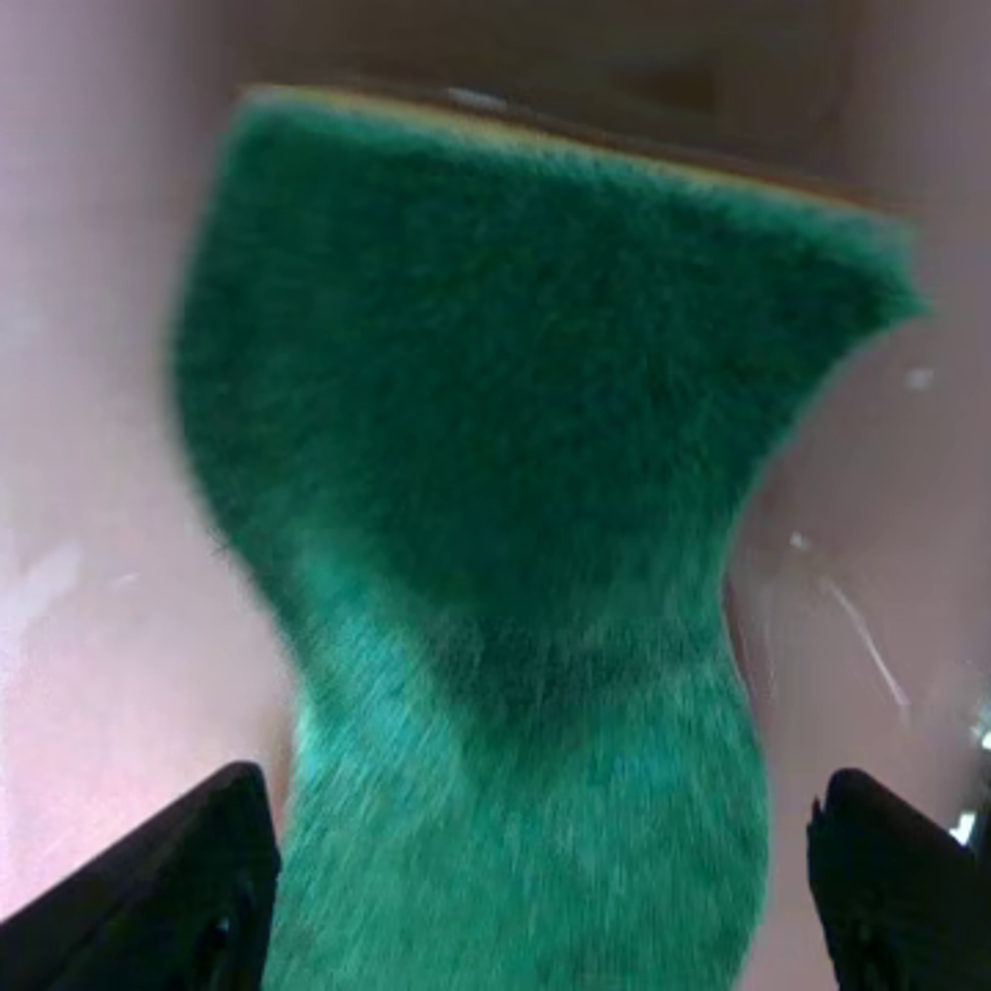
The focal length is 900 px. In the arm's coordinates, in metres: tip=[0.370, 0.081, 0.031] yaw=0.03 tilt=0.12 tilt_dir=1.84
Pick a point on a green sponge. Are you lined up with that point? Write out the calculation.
Green sponge: at (565, 813)
Spot straight below the gripper: (538, 765)
Gap right in the image ~ 0.003 m
Gap up in the image ~ -0.006 m
Image right, in the arm's axes = (cos(yaw), sin(yaw)) = (cos(0.03), sin(0.03)) = (1.000, 0.030)
Image up, in the arm's axes = (-sin(yaw), cos(yaw)) = (-0.030, 1.000)
Move = gap right * image right + gap up * image up = 0.003 * (1.000, 0.030) + (-0.006) * (-0.030, 1.000) = (0.003, -0.006) m
Target = tip + move = (0.370, 0.081) + (0.003, -0.006) = (0.373, 0.075) m
Length of the move = sqrt(0.003**2 + (-0.006)**2) = 0.007 m
Lined up (within 0.02 m)? 0.007 < 0.02, so yes
